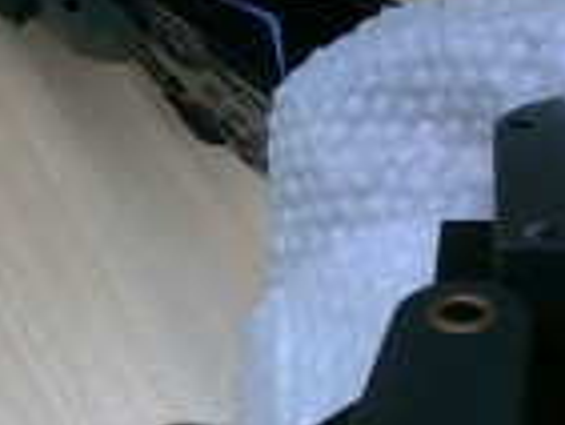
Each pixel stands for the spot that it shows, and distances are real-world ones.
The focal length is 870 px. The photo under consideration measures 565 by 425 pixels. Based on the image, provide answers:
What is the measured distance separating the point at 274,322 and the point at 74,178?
0.127 m

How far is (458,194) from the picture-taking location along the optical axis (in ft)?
0.336

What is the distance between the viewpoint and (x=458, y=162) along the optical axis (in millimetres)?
102

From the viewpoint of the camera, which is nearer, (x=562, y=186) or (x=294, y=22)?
(x=562, y=186)

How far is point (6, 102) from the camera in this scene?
0.245 meters

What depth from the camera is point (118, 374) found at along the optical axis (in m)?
0.189

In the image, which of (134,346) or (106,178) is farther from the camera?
(106,178)

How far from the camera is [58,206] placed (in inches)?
8.61

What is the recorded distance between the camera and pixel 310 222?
0.359 ft

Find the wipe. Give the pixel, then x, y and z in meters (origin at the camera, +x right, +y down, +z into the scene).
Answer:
(446, 126), at (0.019, -0.010, 0.101)

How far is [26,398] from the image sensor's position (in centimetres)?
19.3

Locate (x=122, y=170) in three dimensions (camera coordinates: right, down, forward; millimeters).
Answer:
(-36, -10, 219)

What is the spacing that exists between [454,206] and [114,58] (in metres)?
0.095

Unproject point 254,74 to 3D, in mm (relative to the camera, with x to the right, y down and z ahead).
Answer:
(-4, -23, 146)

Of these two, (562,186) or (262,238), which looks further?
(262,238)

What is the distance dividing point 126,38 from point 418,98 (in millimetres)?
84

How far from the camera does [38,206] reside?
22.1 centimetres

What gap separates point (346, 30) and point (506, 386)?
9.5 cm
